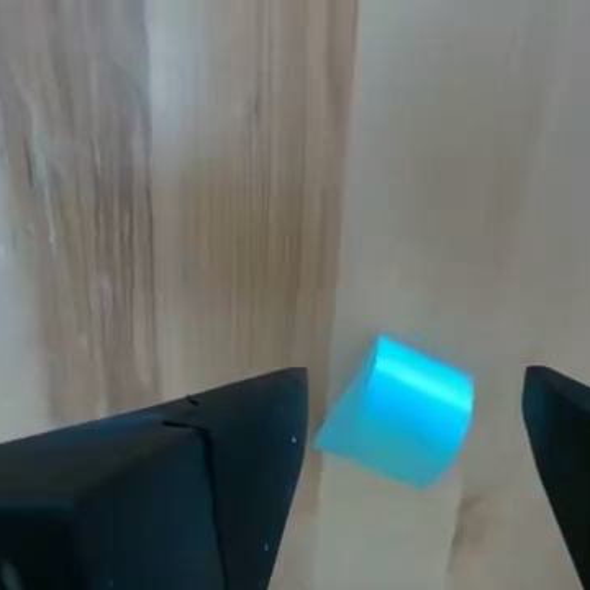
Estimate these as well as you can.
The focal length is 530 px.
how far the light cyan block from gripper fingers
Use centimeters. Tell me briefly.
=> About 2 cm straight-line.
